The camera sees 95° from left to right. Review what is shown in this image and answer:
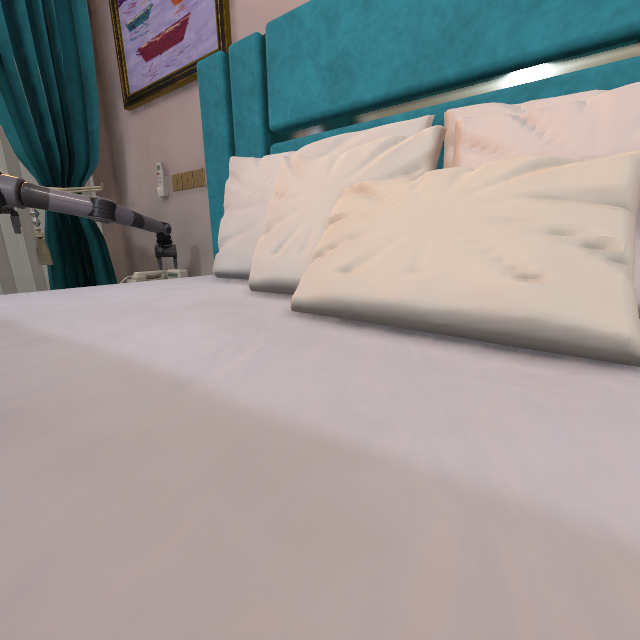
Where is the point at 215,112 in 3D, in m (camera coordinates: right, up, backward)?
(-0.409, 0.812, -1.143)

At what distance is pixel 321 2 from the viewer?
0.842m

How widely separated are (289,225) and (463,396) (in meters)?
0.530

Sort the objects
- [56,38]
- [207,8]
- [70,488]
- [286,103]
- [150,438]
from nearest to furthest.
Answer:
[70,488] → [150,438] → [286,103] → [207,8] → [56,38]

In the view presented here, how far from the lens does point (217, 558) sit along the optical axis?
0.330 ft

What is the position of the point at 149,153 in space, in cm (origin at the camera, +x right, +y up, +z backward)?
(-97.4, 95.1, -166.7)

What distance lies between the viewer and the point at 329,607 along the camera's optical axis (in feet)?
0.284

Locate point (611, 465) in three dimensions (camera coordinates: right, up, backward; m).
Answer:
(0.142, -0.071, -0.142)

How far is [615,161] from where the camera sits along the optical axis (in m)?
0.313

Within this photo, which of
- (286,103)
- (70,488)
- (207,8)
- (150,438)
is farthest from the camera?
(207,8)

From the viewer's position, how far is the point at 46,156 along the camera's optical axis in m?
1.520

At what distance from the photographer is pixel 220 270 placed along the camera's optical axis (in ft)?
3.265

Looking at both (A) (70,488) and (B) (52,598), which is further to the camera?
(A) (70,488)

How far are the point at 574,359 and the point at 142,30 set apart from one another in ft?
7.305

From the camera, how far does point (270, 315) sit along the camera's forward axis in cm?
46.4

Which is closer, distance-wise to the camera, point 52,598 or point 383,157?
point 52,598

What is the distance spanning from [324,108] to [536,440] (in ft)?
3.406

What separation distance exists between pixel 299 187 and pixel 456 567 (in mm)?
682

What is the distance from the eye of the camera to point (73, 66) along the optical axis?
1.542m

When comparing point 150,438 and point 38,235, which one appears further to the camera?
point 38,235

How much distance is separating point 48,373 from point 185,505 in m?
0.222

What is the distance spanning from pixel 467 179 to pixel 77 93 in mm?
2177

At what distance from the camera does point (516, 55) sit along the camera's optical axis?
2.131ft
